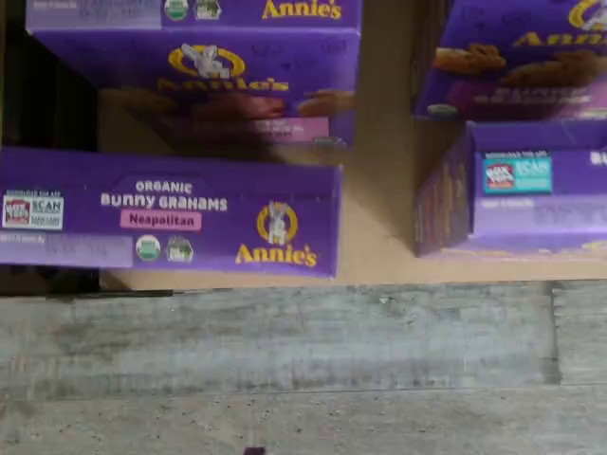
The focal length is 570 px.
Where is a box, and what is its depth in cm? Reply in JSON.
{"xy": [207, 70], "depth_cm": 26.9}
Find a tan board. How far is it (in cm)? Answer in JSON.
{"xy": [396, 149], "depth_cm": 42.5}
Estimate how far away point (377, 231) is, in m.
0.420
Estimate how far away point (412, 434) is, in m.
0.471
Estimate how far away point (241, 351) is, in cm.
49.0
